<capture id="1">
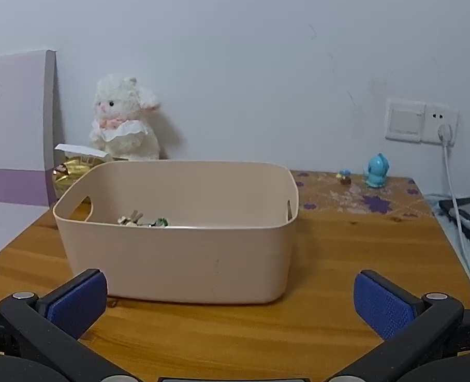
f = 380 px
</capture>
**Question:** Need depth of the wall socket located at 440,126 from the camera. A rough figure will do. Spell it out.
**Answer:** seventy-six centimetres

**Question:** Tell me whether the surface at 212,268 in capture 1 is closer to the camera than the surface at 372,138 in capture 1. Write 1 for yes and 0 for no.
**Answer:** 1

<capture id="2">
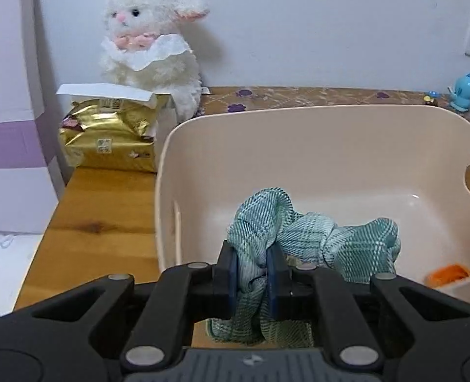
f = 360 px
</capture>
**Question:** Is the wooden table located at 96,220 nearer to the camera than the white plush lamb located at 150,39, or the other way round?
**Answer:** the wooden table

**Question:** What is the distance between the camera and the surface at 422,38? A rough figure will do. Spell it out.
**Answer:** fifty-four centimetres

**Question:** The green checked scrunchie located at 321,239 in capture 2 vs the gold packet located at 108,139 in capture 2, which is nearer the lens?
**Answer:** the green checked scrunchie

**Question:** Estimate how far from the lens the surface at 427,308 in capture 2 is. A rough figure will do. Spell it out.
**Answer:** eight centimetres

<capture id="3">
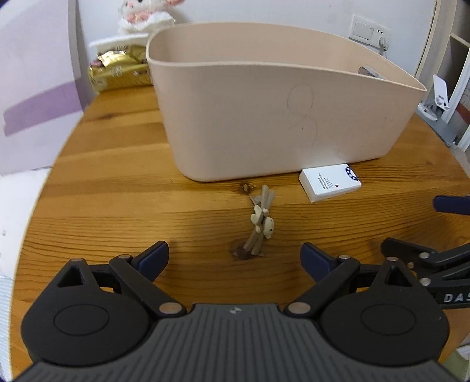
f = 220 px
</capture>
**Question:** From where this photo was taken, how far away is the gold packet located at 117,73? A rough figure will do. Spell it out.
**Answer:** thirty-one centimetres

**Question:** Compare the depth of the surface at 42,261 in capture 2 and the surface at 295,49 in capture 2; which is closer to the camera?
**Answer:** the surface at 42,261 in capture 2

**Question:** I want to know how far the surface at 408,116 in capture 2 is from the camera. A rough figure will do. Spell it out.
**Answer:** thirty-three centimetres

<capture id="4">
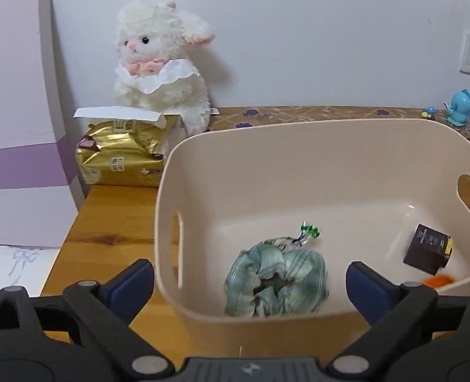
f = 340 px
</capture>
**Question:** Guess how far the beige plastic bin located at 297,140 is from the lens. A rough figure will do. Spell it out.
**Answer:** thirty-three centimetres

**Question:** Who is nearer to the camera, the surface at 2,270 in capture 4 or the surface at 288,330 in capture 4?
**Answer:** the surface at 288,330 in capture 4

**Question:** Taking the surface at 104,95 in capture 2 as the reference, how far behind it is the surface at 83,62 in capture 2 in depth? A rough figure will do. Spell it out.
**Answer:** eighteen centimetres

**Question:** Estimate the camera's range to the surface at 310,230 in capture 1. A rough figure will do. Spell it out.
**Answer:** sixty-one centimetres

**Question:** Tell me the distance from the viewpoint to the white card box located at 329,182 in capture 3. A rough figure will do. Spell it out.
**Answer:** nineteen centimetres

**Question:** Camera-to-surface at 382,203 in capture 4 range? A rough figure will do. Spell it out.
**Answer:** thirty-seven centimetres

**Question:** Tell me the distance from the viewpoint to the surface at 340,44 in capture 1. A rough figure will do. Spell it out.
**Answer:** seventy-three centimetres

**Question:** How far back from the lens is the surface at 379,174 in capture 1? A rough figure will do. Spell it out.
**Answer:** seventy-five centimetres

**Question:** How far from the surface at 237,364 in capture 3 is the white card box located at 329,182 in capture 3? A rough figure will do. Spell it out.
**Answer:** eighteen centimetres

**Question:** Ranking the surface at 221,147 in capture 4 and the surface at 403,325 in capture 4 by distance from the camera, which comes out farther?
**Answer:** the surface at 221,147 in capture 4

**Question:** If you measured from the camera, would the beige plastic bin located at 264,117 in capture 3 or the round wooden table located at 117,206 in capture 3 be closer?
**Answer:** the beige plastic bin

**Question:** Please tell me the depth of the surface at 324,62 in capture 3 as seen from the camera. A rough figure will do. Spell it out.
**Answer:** twenty-nine centimetres

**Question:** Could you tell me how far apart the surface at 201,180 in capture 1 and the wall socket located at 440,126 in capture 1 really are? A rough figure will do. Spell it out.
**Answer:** fifty-five centimetres

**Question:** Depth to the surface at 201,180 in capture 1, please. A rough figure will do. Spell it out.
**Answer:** fifty-eight centimetres

